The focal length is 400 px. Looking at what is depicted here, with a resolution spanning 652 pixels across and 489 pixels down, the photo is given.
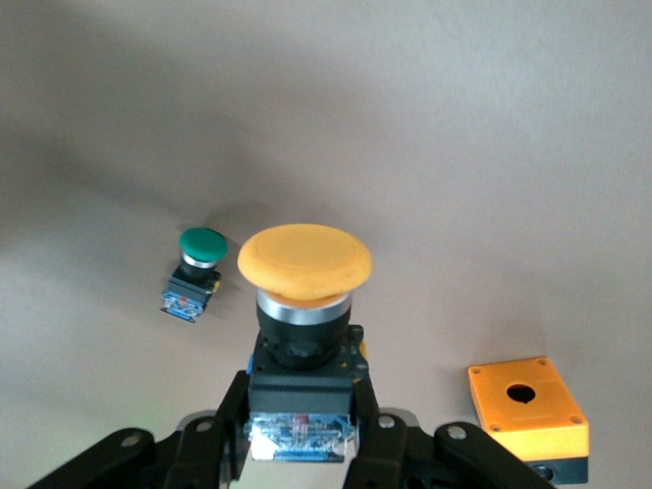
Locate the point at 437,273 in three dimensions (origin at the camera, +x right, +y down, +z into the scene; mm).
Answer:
(92, 23, 331)

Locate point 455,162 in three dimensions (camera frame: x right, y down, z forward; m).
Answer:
(0.094, -0.062, 0.291)

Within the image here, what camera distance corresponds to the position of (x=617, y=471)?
1.331 feet

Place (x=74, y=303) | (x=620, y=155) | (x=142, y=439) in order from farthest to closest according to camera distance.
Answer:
(x=74, y=303) > (x=620, y=155) > (x=142, y=439)

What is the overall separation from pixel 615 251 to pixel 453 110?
0.17m

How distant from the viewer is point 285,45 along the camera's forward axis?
268mm

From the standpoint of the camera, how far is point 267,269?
10.9 cm

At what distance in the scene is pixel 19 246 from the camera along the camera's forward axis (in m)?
0.36

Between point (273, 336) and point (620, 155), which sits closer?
point (273, 336)

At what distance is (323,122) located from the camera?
0.944ft

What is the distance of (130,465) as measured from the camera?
3.96 inches

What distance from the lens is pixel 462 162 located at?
0.29m

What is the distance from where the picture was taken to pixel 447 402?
39.0cm

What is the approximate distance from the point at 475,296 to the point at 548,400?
9.8cm

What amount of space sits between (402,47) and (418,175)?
89 mm

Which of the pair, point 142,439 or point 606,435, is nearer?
point 142,439

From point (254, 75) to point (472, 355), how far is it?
0.987 feet

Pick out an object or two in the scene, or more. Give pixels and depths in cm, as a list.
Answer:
- orange block (530,409): 31.1 cm
